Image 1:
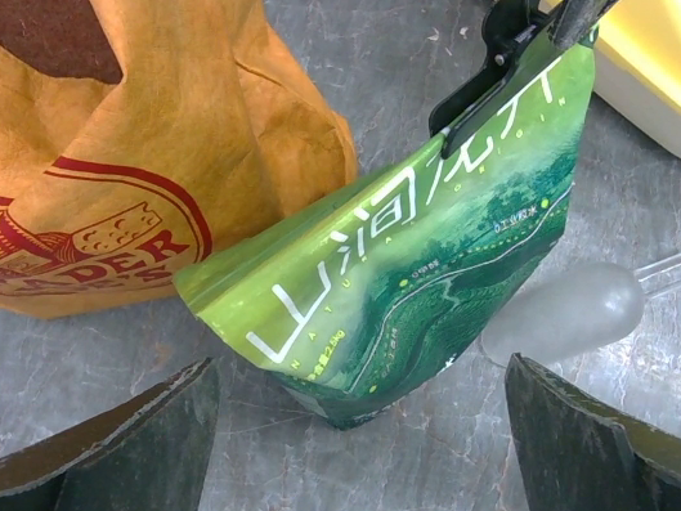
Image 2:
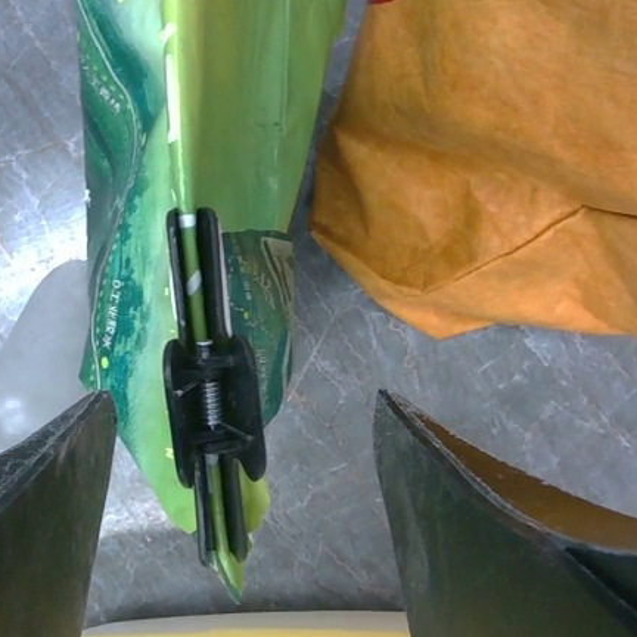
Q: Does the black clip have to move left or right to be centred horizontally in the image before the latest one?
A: left
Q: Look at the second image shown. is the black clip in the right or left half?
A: left
